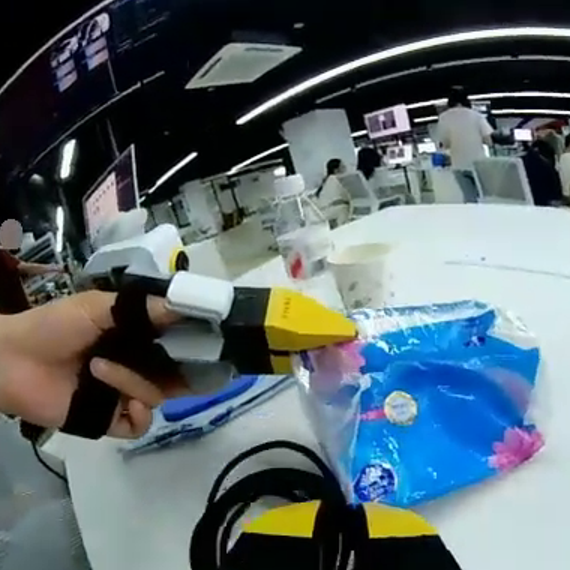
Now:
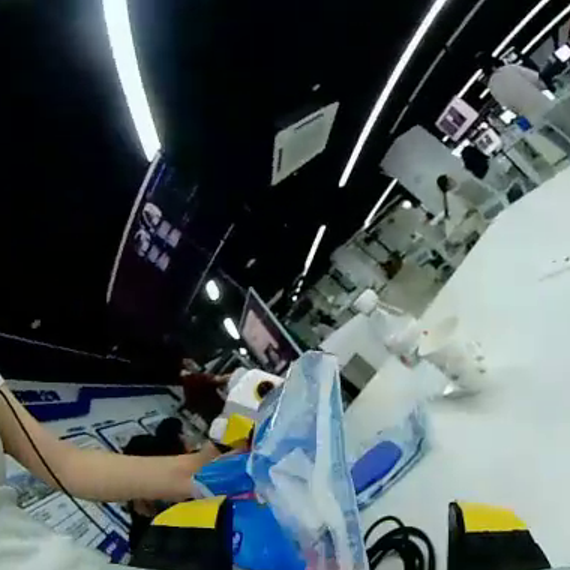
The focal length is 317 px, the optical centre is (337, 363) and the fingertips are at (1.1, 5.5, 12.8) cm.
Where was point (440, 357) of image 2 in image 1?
[356, 273]
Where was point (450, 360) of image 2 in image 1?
[368, 282]
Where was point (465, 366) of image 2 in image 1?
[378, 296]
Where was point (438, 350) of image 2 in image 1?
[361, 263]
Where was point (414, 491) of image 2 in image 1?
[275, 423]
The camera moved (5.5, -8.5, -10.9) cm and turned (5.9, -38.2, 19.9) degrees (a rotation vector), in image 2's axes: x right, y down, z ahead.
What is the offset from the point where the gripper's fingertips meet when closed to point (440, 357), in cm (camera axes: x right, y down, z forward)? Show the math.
In image 1: (356, 273)
Lens distortion: small
Without the rotation = (356, 273) rotated by (-5.9, 38.2, -19.9) degrees = (567, 243)
Disparity in x = 567 - 440 = 127 px
Pixels from centre = 567 - 337 = 230 px
Depth = (focal length × move right - pixels from centre × move ahead) / disparity = (317 × 5.5 - 230 × (-10.9)) / 127 = (1743.5 - (-2507)) / 127 = 4250.5 / 127 = 33.5 cm
Right of the camera ≈ 11.2 cm
Down from the camera ≈ -0.7 cm
Offset = (right, down, depth) - fingertips = (11.2, -0.7, 33.5) - (1.1, 5.5, 12.8) = (10.1, -6.2, 20.7) cm
If I closed now, would that point be between the fingertips? no
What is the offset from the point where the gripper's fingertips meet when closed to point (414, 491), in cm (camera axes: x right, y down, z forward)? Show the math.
In image 1: (275, 423)
Lens distortion: large, but it has little effect on this depth
Without the rotation = (275, 423) rotated by (-5.9, 38.2, -19.9) degrees = (533, 447)
Disparity in x = 533 - 414 = 119 px
Pixels from centre = 533 - 337 = 196 px
Depth = (focal length × move right - pixels from centre × move ahead) / disparity = (317 × 5.5 - 196 × (-10.9)) / 119 = (1743.5 - (-2136.4)) / 119 = 3879.9 / 119 = 32.6 cm
Right of the camera ≈ 8.6 cm
Down from the camera ≈ 14.2 cm
Offset = (right, down, depth) - fingertips = (8.6, 14.2, 32.6) - (1.1, 5.5, 12.8) = (7.5, 8.7, 19.8) cm
If I closed now, would that point be between the fingertips? no
